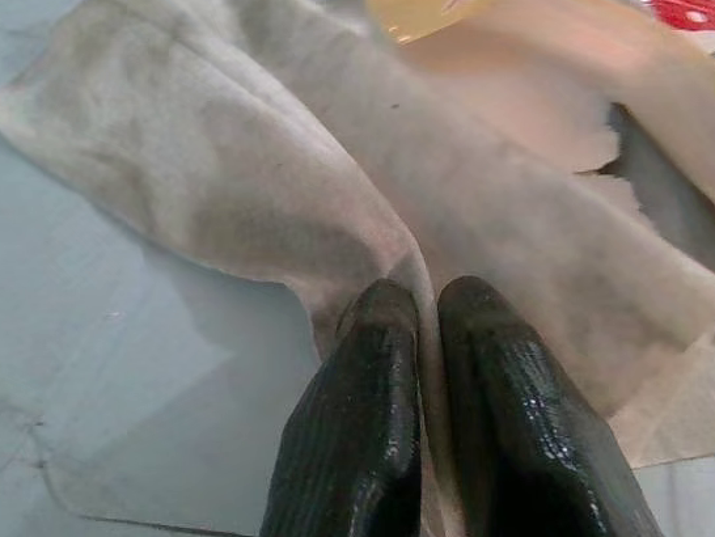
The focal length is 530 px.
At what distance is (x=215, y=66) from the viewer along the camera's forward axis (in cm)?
13.0

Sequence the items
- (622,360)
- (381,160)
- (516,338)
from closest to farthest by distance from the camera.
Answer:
1. (516,338)
2. (622,360)
3. (381,160)

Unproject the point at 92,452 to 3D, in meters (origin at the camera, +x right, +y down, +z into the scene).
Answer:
(-0.049, 0.034, 0.101)

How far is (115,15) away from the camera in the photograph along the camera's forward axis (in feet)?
0.438

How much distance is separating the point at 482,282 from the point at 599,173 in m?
0.069

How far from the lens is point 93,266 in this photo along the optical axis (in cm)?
10.9

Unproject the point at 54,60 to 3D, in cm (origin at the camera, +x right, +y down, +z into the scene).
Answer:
(-7.4, -5.1, 13.2)

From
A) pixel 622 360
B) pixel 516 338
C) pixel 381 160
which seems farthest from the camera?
pixel 381 160

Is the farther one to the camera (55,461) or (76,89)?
(76,89)

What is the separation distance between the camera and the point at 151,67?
133 millimetres

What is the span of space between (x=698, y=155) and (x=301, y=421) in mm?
118

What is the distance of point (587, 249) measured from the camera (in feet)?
0.332

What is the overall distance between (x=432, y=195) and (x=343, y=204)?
0.76 inches

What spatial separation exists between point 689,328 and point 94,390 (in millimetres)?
115

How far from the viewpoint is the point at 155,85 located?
0.139 m

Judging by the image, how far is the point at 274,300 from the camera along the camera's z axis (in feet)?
0.356

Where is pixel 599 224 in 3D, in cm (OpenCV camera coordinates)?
(4.7, -0.9, 10.2)

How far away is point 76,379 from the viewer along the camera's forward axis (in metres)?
0.110

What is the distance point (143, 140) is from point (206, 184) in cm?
2.9

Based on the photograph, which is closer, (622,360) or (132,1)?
(622,360)

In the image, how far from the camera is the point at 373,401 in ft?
0.206

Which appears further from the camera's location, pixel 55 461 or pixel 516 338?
pixel 55 461

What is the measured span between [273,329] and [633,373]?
2.67 inches
